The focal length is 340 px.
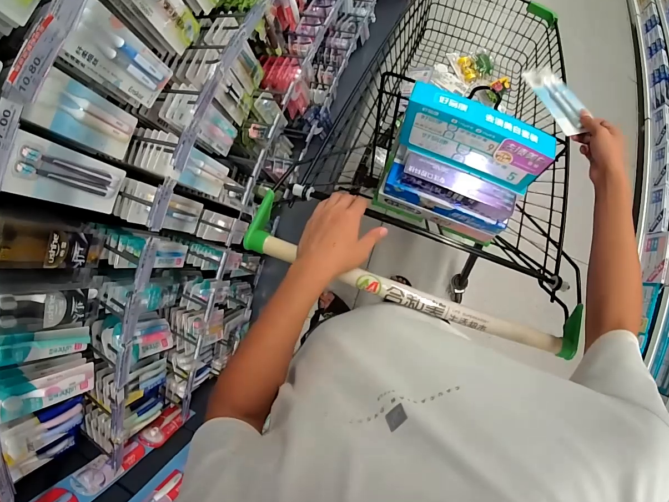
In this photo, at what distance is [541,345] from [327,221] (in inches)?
13.83

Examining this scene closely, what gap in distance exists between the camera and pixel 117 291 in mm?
488

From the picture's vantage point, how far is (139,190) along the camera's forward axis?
1.606ft

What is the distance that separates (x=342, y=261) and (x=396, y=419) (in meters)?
0.21

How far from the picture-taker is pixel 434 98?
0.41 metres

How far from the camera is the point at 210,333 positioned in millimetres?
872

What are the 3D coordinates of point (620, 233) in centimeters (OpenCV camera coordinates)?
(36.2, -2.0, 32.1)

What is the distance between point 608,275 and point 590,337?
84 mm

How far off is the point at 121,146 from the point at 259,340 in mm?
347

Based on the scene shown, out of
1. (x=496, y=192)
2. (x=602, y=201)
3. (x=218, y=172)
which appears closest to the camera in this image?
(x=602, y=201)

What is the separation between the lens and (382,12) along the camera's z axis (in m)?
1.31

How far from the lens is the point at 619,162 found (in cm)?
32.9

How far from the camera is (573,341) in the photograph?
0.41 meters

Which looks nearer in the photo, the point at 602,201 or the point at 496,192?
the point at 602,201

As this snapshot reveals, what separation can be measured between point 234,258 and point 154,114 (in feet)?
1.58

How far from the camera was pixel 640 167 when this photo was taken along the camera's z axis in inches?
46.16

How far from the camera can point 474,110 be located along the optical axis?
16.05 inches

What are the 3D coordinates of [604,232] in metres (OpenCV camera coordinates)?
(0.358, -0.023, 0.350)

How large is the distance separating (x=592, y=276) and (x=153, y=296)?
0.73 m

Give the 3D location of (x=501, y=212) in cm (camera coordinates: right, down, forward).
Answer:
(27.4, -6.3, 51.4)

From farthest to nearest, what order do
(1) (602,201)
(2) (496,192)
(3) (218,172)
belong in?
(3) (218,172)
(2) (496,192)
(1) (602,201)

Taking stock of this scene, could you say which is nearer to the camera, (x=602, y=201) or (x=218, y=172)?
(x=602, y=201)
